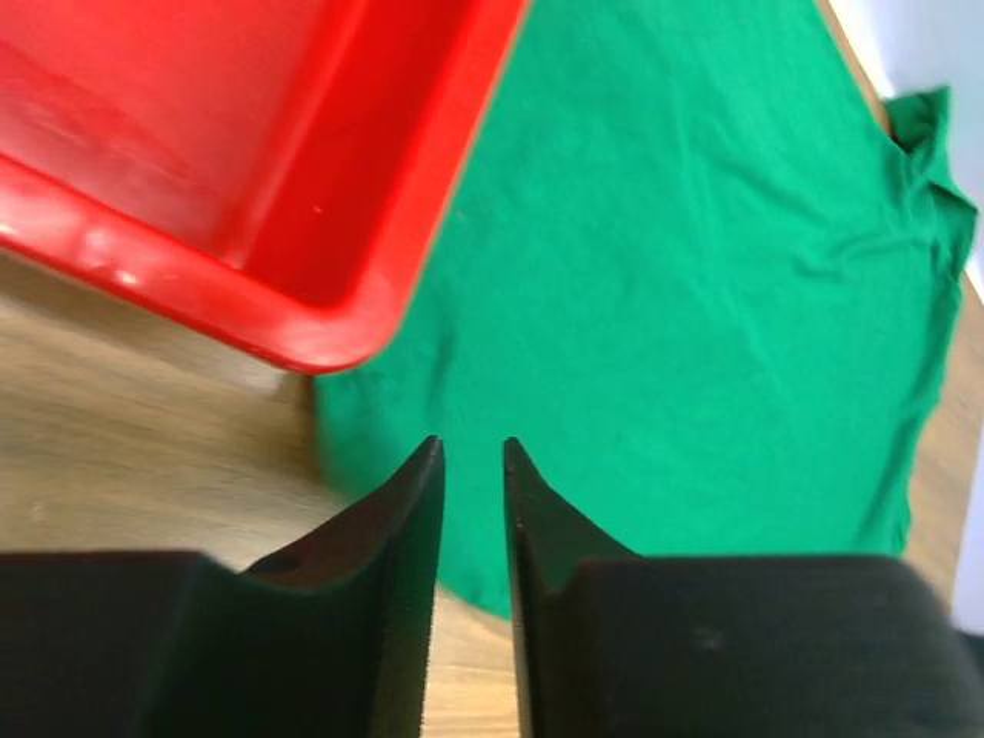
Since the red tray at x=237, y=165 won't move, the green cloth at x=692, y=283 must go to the left in the image to meet it.
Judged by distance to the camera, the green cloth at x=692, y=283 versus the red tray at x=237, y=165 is farther.
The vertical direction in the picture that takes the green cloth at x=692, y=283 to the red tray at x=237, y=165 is up.
